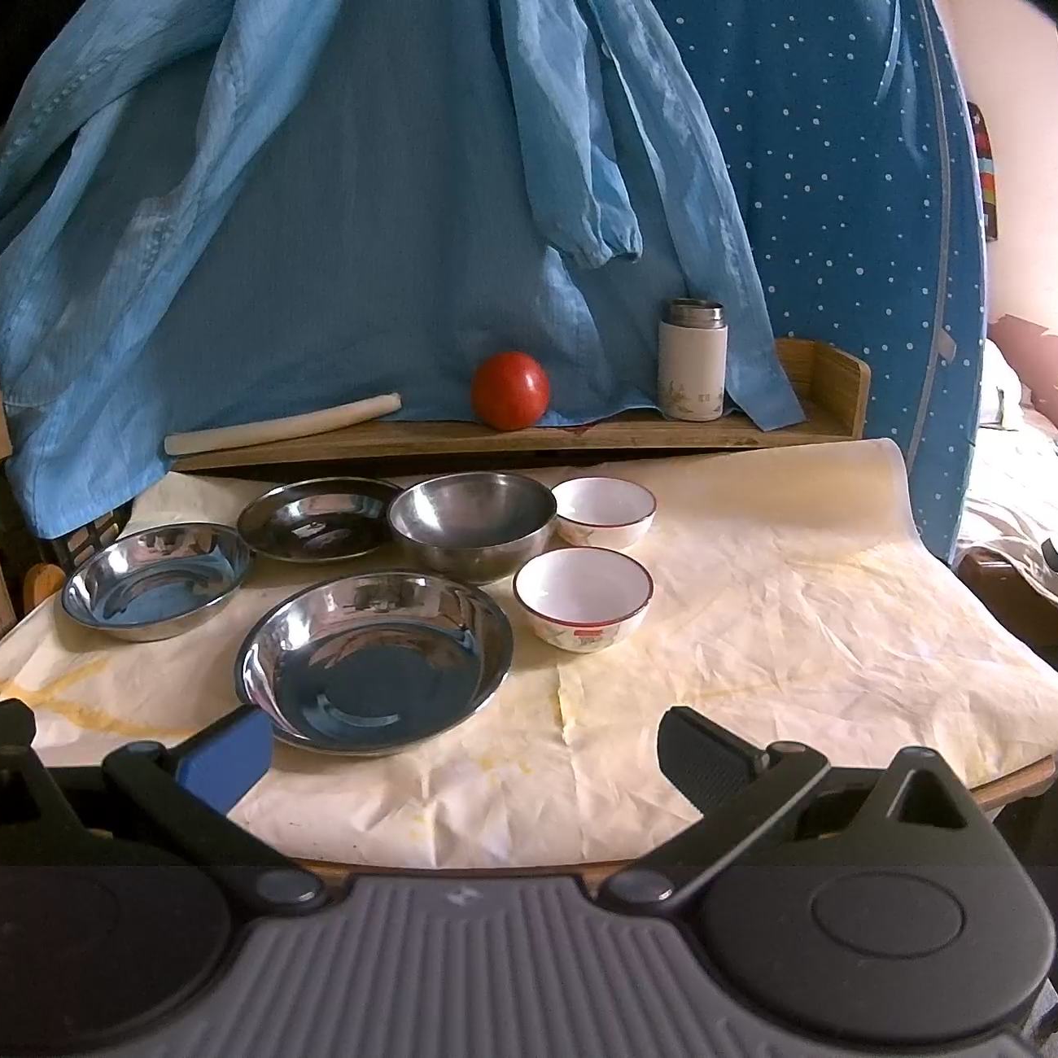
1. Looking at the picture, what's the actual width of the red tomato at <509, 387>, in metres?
0.069 m
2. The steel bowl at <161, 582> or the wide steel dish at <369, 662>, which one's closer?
The wide steel dish
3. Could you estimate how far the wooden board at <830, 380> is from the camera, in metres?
0.515 m
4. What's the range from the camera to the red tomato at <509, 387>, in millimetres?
502 mm
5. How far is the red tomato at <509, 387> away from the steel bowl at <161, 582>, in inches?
13.1 in
